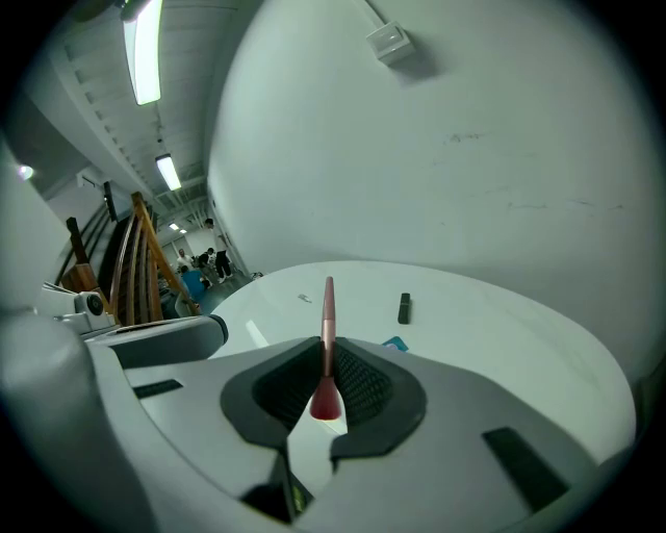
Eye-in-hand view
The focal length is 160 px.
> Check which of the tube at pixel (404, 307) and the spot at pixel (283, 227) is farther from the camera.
The spot at pixel (283, 227)
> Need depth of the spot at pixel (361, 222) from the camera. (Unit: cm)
About 52.8 centimetres
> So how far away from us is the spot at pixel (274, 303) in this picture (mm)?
About 521 millimetres
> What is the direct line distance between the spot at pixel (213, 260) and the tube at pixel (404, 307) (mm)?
About 4850 millimetres
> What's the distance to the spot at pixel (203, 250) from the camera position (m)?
About 3.670 metres
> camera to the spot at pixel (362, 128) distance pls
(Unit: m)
About 0.354 metres
